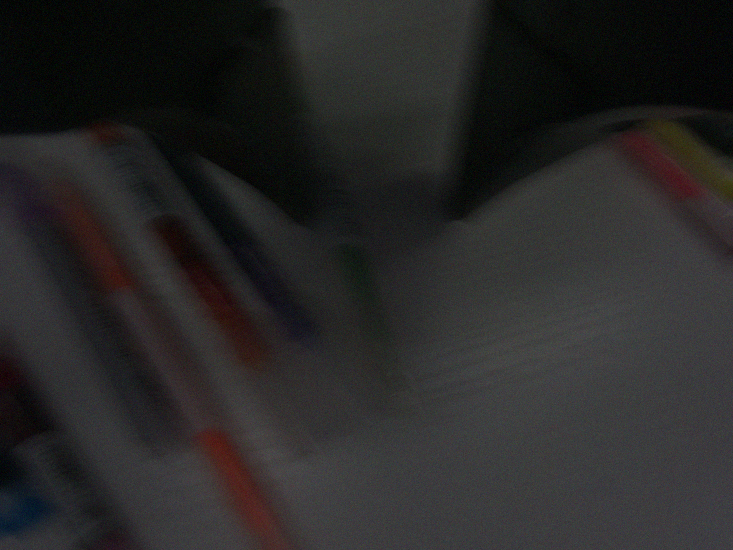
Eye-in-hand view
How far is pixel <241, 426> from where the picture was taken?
12.8 cm
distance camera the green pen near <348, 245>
14.2 cm
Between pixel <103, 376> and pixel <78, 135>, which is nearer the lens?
Pixel <103, 376>
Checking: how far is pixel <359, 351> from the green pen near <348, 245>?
3.3 cm
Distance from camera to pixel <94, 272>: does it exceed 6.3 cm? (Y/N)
Y
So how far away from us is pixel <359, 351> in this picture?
13.5 cm
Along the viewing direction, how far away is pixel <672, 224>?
15.2 cm
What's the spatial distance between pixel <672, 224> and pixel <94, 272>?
18.6 cm
